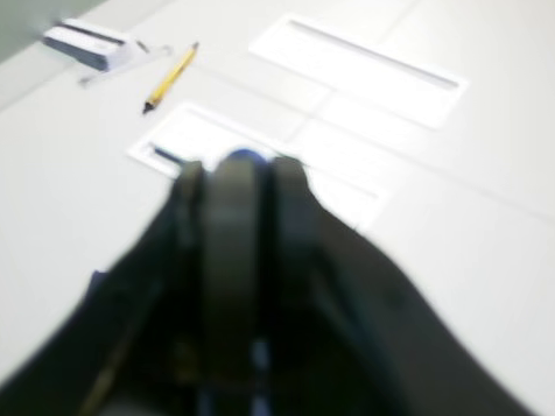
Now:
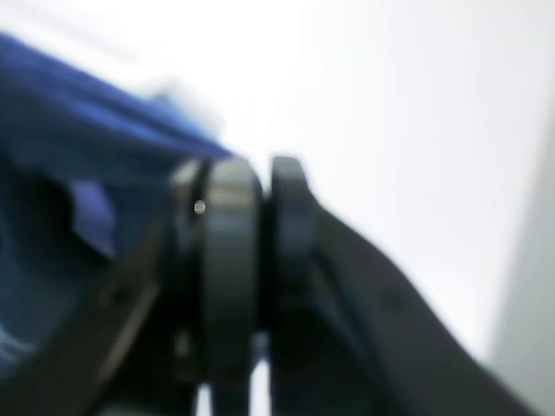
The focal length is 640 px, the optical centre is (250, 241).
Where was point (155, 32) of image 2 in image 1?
[349, 222]
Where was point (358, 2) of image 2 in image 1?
[542, 191]
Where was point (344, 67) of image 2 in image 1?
[534, 253]
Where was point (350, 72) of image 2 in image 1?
[541, 259]
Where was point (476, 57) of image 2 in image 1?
out of view
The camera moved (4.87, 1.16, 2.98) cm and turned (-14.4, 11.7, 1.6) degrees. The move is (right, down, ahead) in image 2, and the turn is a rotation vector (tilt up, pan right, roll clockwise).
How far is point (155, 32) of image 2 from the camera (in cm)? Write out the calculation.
Same point in image 1: (349, 222)
Lens distortion: small
Without the rotation = (349, 222) rotated by (14.4, -11.7, -1.6) degrees = (215, 56)
Disparity in x = 215 - 155 = 60 px
Pixels from centre = 215 - 250 = -35 px
Depth = (focal length * move right - pixels from centre * move ahead) / disparity = (640 * 4.87 - (-35) * 2.98) / 60 = (3116.8 - (-104.3)) / 60 = 3221.1 / 60 = 53.7 cm
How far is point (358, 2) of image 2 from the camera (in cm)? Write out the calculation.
Same point in image 1: (542, 191)
Lens distortion: small
Without the rotation = (542, 191) rotated by (14.4, -11.7, -1.6) degrees = (402, 25)
Disparity in x = 402 - 358 = 44 px
Pixels from centre = 402 - 250 = 152 px
Depth = (focal length * move right - pixels from centre * move ahead) / disparity = (640 * 4.87 - 152 * 2.98) / 44 = (3116.8 - 452.96) / 44 = 2663.84 / 44 = 60.5 cm
